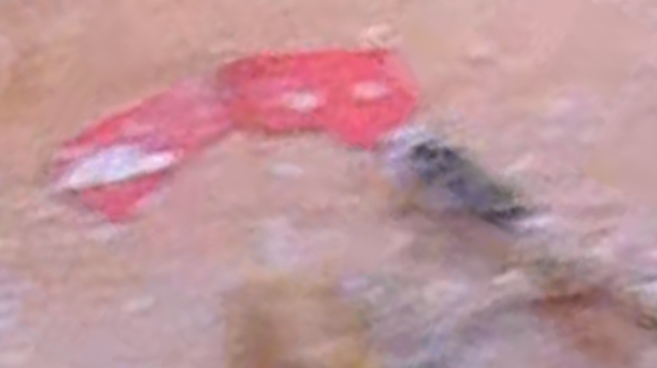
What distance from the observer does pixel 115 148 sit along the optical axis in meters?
0.755

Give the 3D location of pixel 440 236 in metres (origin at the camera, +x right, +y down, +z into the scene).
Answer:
(0.057, 0.027, 0.730)

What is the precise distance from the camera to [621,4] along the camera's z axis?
865 millimetres

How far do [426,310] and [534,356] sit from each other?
5.6 centimetres

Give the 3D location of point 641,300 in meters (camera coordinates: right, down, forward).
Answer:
(0.153, 0.057, 0.706)

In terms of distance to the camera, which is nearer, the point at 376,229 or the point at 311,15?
the point at 376,229

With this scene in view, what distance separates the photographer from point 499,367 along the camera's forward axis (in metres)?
0.680

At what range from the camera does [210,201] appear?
2.420 ft

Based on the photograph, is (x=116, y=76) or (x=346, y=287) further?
(x=116, y=76)

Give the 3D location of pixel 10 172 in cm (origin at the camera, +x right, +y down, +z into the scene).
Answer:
(-16.6, -0.6, 74.0)

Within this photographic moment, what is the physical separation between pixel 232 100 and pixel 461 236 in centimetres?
14.8

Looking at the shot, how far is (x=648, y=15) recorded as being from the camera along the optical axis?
86.3cm

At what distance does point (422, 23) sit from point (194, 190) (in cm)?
17.5

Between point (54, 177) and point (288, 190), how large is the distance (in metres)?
0.122

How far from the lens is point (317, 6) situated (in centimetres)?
83.0

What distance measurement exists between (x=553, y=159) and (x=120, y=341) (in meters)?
0.255

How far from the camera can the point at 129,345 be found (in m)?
0.672

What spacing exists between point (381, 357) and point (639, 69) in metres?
0.262

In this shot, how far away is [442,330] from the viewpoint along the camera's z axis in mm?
690

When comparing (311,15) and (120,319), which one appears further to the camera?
(311,15)

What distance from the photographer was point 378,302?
2.300 ft
